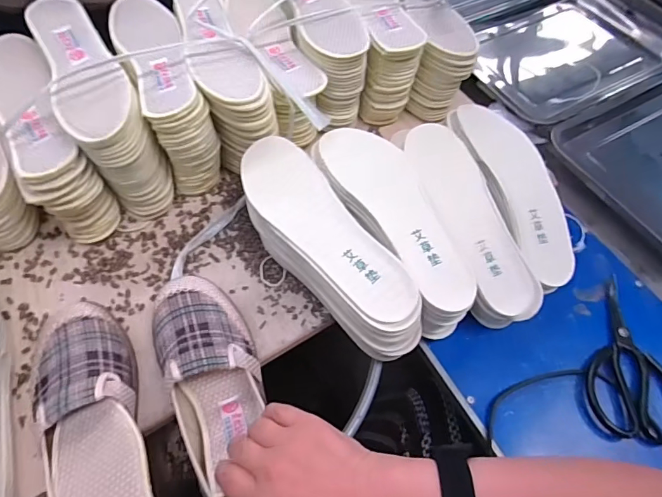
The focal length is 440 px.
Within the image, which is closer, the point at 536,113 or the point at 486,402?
the point at 486,402

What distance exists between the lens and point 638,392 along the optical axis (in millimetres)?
486

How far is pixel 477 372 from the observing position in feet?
1.63

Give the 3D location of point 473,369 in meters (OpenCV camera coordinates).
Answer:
(0.161, 0.137, 0.496)

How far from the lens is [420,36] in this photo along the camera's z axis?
21.49 inches

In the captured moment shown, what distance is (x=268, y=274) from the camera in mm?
503

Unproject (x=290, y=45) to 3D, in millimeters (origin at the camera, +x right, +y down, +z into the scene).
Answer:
(-53, -267, 579)

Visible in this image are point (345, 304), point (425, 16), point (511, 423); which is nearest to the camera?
point (345, 304)

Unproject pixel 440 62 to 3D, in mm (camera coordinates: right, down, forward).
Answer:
(145, -247, 585)

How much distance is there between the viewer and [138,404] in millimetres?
423

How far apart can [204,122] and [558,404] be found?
0.50 meters

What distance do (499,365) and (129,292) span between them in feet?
1.39

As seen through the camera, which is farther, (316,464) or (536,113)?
(536,113)

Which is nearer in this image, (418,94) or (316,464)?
(316,464)

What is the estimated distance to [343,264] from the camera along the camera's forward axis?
1.405 ft

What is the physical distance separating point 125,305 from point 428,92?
0.47m

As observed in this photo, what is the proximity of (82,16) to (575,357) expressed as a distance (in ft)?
2.24

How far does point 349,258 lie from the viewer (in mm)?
432

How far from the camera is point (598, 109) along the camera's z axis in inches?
26.84

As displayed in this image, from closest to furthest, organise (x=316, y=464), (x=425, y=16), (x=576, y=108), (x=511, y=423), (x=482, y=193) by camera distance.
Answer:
(x=316, y=464)
(x=511, y=423)
(x=482, y=193)
(x=425, y=16)
(x=576, y=108)

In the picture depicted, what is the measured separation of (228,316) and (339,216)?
0.15m

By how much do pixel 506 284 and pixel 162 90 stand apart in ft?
1.39

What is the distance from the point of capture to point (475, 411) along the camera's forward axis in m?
0.47
